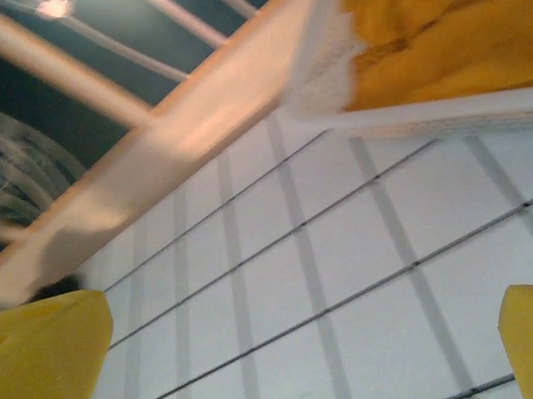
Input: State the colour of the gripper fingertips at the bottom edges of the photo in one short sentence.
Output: The gripper fingertips are yellow.
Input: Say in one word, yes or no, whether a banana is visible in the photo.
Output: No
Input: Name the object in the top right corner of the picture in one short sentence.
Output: It is a white container with orange-yellow cloth-like material in it.
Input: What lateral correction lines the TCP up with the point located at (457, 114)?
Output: 10.3 cm right
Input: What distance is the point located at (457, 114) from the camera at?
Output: 25.9 cm
